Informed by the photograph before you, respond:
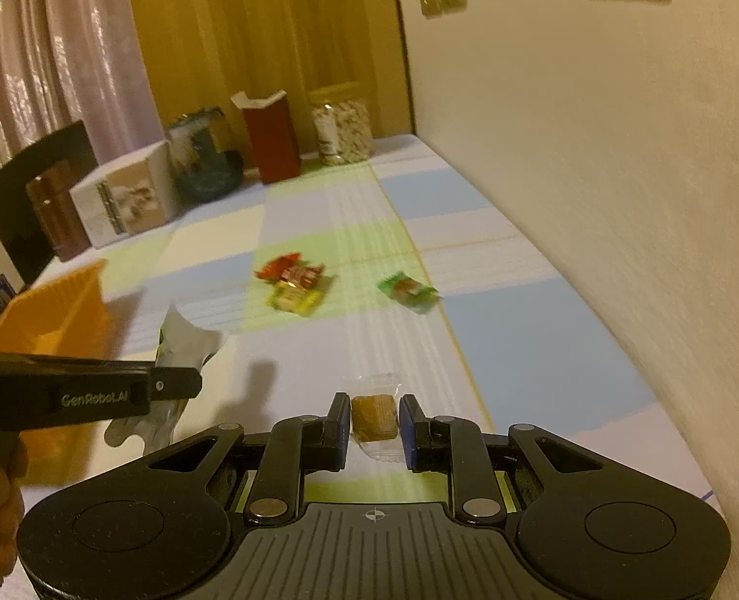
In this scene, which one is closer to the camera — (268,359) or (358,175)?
(268,359)

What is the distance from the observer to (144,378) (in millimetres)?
135

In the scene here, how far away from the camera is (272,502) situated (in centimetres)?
5.7

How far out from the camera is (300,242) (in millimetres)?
419

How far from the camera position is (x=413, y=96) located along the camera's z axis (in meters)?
0.659

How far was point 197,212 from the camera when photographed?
58.0 cm

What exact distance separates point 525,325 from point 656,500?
0.231 meters

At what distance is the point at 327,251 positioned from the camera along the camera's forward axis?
1.294ft

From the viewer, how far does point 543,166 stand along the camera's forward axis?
11.65 inches

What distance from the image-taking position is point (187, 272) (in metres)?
0.420

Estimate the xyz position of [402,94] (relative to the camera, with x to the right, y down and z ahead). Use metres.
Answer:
(0.065, -0.420, 0.657)

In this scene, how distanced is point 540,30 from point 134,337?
0.493 metres

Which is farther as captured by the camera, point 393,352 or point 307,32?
point 307,32

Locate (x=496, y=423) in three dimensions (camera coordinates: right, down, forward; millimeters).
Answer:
(78, 76, 207)

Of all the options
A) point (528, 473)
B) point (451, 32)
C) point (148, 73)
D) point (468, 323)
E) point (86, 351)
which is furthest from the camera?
point (148, 73)

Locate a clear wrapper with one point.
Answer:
[373, 417]

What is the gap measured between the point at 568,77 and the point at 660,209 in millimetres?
130

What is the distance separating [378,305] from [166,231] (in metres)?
0.442
